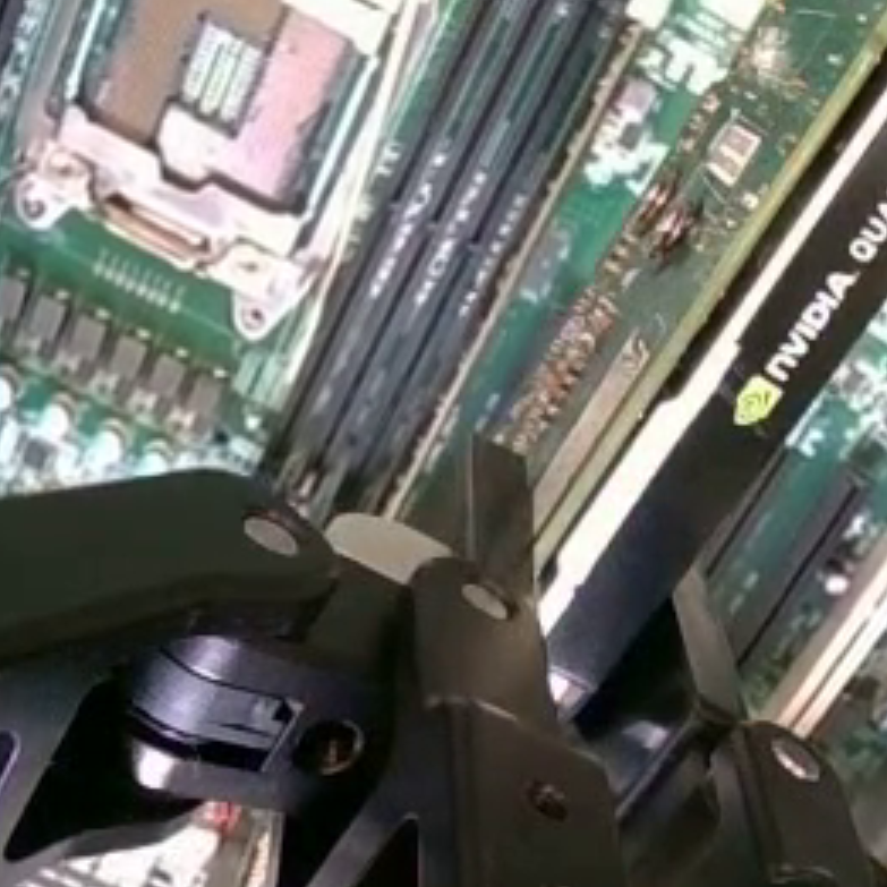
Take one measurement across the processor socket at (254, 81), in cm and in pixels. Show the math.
True size: about 7.5 cm
Endpoints: (61, 3), (382, 133)
Apparent size = sqrt((382 - 61)^2 + (133 - 3)^2) = 346 px
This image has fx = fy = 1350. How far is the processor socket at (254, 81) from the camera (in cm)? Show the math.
Distance from the camera = focal length * true size / apparent size = 1350 * 7.5 / 346 = 29.3 cm
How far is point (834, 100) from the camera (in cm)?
11.8
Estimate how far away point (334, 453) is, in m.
0.335
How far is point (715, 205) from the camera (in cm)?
13.5
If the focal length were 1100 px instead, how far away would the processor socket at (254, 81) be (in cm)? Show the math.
Distance from the camera = focal length * true size / apparent size = 1100 * 7.5 / 346 = 23.8 cm
